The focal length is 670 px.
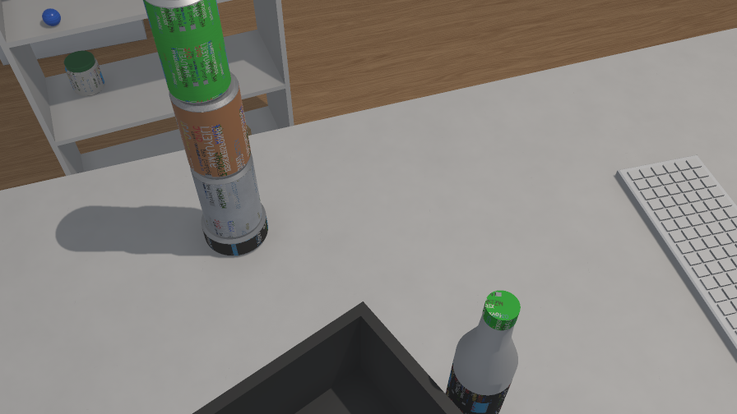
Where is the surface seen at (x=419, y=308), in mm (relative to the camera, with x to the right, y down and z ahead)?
(64, 127, 835)

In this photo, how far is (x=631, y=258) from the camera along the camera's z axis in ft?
2.91

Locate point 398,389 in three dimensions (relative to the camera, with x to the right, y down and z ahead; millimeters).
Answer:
(32, 193, 707)

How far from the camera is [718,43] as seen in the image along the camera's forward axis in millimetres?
1186

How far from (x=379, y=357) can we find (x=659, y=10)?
239.1cm

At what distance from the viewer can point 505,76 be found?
234.0 centimetres

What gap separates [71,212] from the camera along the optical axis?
0.93m

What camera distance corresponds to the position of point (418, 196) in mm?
952

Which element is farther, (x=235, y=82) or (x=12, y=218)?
(x=12, y=218)

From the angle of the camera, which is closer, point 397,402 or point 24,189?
point 397,402

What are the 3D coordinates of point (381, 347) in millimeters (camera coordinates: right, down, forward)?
(13, 144, 685)

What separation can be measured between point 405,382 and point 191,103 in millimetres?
361

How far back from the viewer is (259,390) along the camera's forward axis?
652mm

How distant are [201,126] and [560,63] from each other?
1937 millimetres

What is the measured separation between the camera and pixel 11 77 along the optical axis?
91.00 inches

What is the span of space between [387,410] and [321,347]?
129mm

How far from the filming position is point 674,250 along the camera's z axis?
87.9cm

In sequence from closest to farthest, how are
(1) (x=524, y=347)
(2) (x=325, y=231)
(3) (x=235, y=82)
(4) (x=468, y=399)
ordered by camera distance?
1. (4) (x=468, y=399)
2. (3) (x=235, y=82)
3. (1) (x=524, y=347)
4. (2) (x=325, y=231)

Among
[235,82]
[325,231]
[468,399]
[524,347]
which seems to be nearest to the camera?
[468,399]

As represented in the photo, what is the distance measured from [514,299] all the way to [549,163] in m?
0.47

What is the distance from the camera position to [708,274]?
852mm

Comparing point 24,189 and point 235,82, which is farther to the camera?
point 24,189

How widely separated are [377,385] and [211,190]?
0.972 ft
